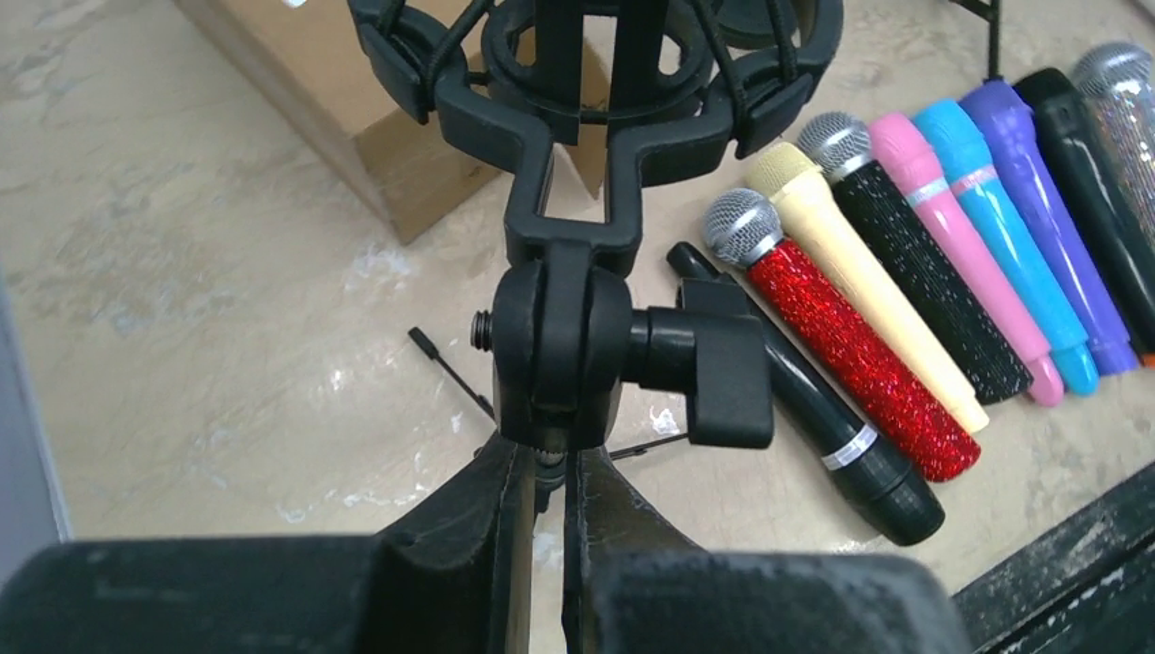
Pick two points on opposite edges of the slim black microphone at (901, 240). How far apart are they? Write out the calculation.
Physical size ~ 22.9 cm
Endpoints: (819, 116), (1006, 398)
Size in pixels = sqrt((1006 - 819)**2 + (398 - 116)**2) = 338 px
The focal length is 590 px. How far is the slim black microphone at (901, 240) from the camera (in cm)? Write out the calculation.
Depth = focal length * physical size / size in pixels = 590 * 22.9 / 338 = 40.0 cm
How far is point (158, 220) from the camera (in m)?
0.383
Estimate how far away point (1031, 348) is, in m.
0.399
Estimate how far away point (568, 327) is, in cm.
8.6
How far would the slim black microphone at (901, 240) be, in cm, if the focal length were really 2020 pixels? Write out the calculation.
Depth = focal length * physical size / size in pixels = 2020 * 22.9 / 338 = 136.9 cm
